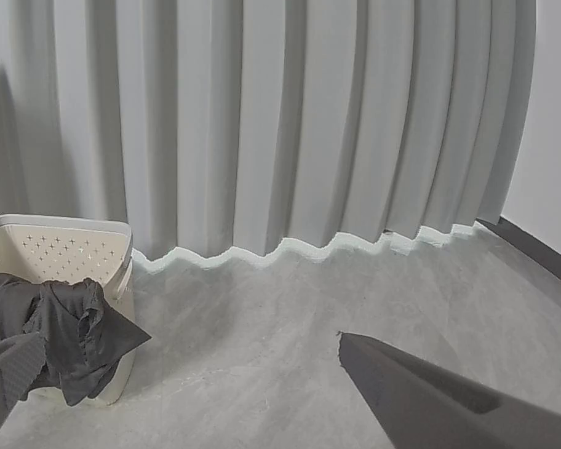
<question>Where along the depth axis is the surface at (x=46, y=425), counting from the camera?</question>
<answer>52.0 cm</answer>
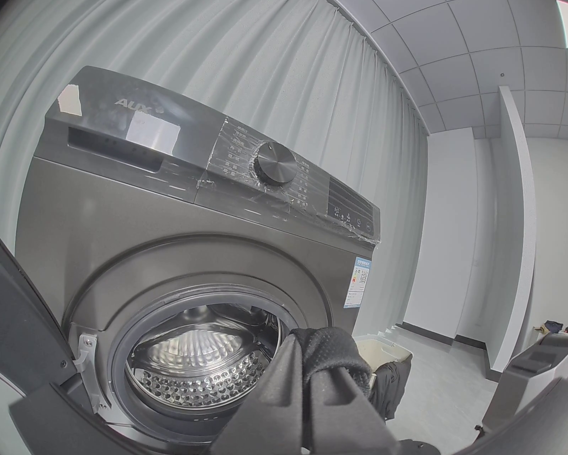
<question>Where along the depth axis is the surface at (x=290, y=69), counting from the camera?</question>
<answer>89.0 cm</answer>
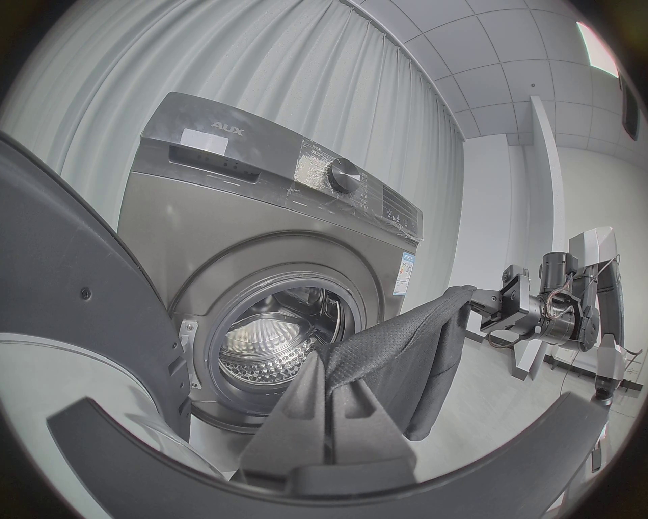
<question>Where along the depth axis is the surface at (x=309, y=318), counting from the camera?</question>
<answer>67.1 cm</answer>
